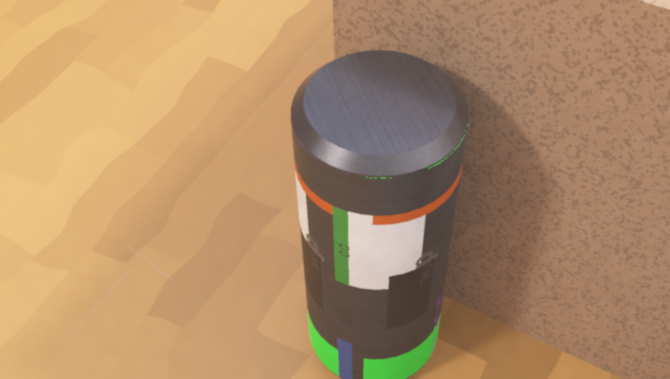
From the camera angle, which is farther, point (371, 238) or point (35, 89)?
point (35, 89)

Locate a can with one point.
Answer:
(377, 207)

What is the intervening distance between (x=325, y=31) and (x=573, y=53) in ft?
0.842

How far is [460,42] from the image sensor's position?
25.1 cm

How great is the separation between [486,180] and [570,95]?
0.054 meters

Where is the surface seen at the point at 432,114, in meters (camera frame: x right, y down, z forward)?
(0.028, -0.022, 0.236)

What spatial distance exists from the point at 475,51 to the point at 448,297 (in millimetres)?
135

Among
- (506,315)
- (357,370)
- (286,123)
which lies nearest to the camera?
(357,370)

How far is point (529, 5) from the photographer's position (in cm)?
22.9

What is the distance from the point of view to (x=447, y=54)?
0.845 ft

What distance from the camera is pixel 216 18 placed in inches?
18.98

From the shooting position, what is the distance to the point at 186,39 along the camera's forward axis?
0.470 metres

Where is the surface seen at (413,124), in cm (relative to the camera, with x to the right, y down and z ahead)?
(2.2, -1.9, 23.3)

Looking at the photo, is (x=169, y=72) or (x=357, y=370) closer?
(x=357, y=370)

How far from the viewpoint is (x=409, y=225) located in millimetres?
246

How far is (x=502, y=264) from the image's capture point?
0.317 meters

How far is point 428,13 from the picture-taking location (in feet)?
0.820

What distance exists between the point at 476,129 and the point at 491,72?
2.6 cm
